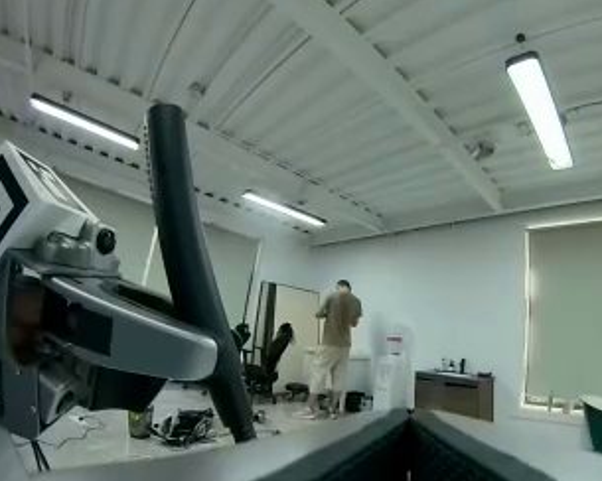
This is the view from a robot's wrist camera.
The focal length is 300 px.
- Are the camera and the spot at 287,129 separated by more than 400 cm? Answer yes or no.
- no
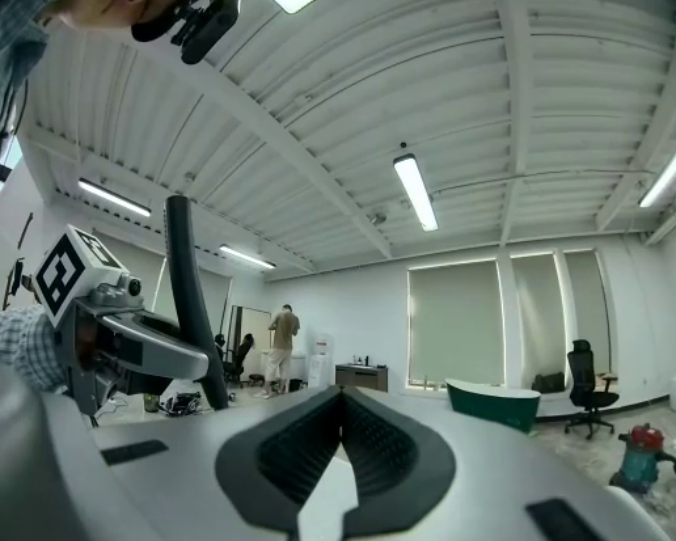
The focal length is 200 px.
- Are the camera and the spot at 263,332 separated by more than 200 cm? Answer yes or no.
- yes
